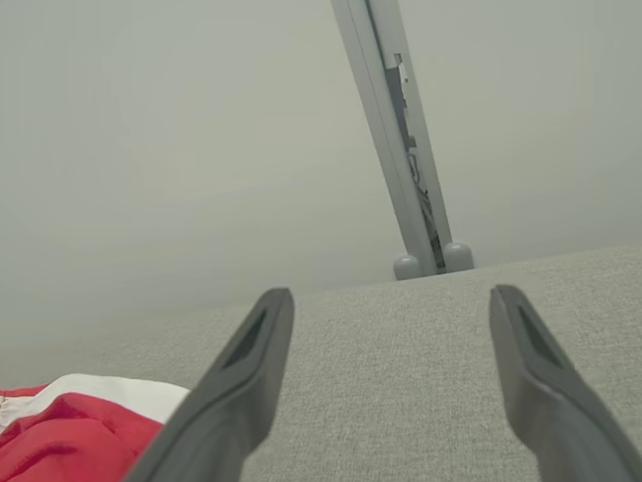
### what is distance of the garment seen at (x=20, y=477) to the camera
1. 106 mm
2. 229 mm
2

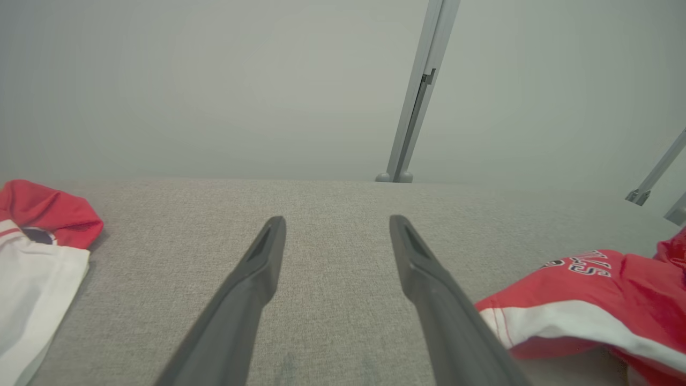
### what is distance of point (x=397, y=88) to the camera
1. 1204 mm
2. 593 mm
2

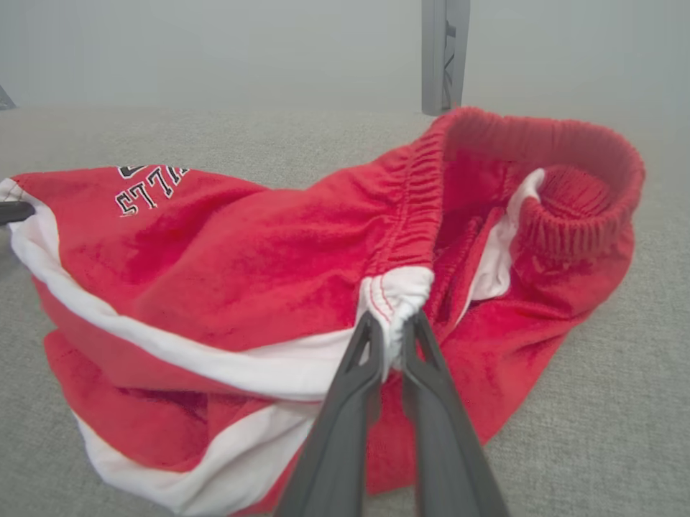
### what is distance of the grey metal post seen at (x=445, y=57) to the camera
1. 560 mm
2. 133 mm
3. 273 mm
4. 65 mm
1

